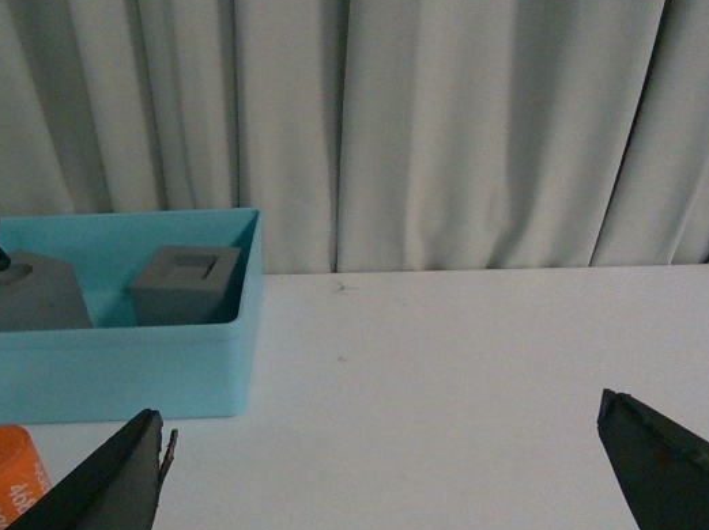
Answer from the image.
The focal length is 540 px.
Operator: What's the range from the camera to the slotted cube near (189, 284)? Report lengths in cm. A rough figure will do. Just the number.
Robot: 51
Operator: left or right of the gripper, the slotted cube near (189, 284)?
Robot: left
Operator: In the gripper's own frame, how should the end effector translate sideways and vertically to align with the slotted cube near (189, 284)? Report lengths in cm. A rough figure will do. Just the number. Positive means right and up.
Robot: -13, -18
